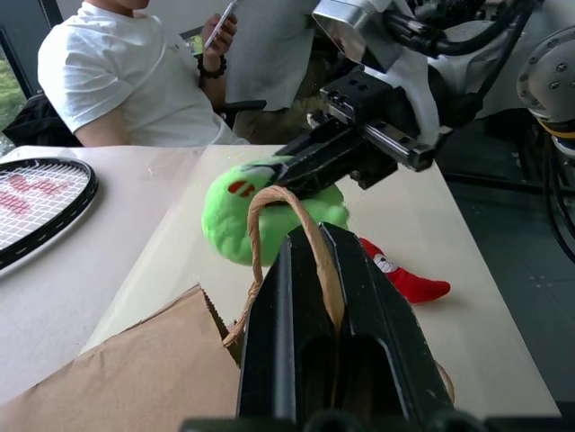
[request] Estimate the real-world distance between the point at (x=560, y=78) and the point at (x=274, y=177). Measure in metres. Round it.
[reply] 0.20 m.
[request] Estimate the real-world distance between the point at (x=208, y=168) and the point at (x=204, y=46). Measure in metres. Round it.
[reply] 0.51 m.
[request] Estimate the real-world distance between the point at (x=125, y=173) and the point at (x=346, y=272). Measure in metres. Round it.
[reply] 0.56 m.
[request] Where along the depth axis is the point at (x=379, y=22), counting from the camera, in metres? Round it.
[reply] 0.17 m.
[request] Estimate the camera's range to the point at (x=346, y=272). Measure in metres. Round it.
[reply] 0.07 m.
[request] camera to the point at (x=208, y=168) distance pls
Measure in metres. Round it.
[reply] 0.56 m.
